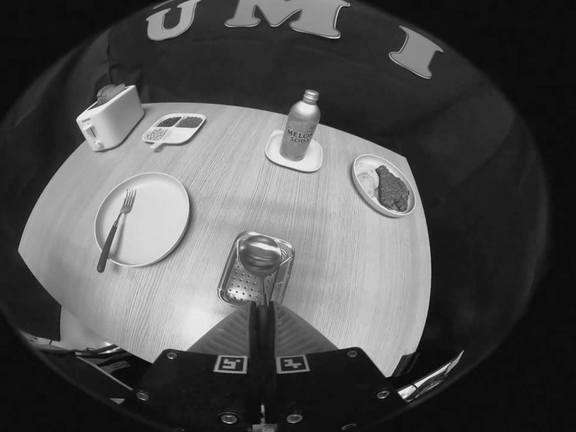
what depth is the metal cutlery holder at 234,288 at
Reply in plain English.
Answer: That's 0.260 metres.
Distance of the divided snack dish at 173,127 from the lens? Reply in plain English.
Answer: It's 0.407 metres away.
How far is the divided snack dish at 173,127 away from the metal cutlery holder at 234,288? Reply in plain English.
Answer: Close to 0.476 metres.
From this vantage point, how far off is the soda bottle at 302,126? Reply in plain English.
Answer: I'd say 0.333 metres.
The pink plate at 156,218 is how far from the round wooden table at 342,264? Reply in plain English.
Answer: Estimated: 0.350 metres.
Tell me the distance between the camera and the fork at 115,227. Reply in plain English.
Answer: It's roughly 0.247 metres from the lens.
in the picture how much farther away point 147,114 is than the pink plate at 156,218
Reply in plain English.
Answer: About 0.149 metres further away.
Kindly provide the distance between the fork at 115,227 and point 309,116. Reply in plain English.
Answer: I'd say 0.417 metres.
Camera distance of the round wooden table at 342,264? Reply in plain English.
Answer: I'd say 0.335 metres.
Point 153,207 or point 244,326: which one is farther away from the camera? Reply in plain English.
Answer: Point 153,207 is the more distant one.
